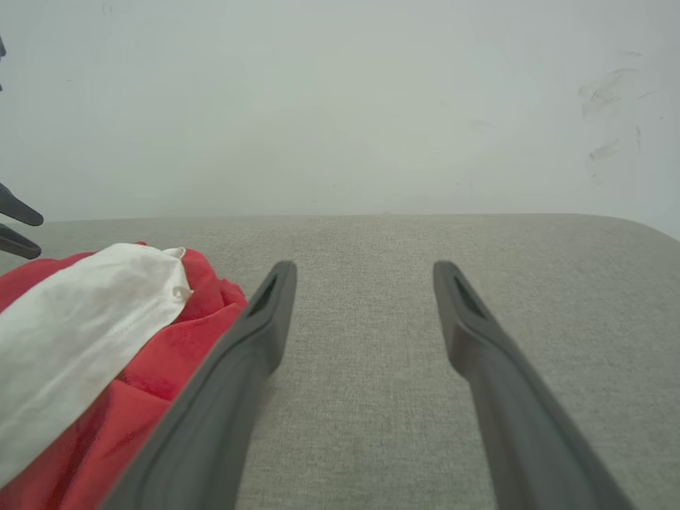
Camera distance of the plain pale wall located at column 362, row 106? Around 53.7 cm
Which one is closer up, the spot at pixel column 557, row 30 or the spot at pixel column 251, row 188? The spot at pixel column 557, row 30
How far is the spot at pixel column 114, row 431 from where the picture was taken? Around 14.2 cm
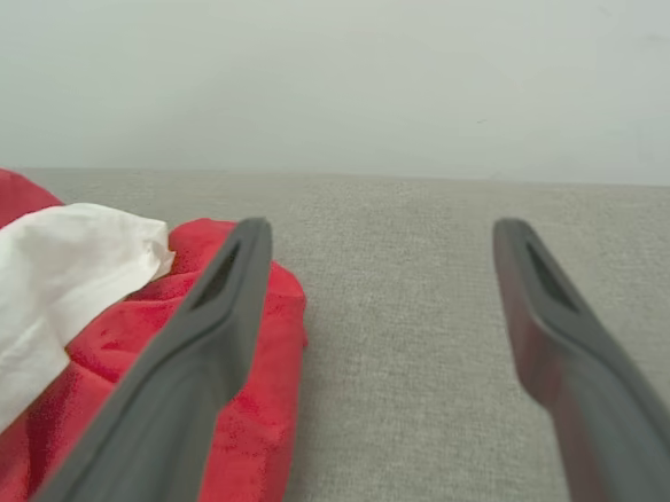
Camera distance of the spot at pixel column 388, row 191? Around 41.6 cm
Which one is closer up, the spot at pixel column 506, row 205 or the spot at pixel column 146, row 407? The spot at pixel column 146, row 407
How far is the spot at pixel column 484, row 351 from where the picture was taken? Around 26.2 cm
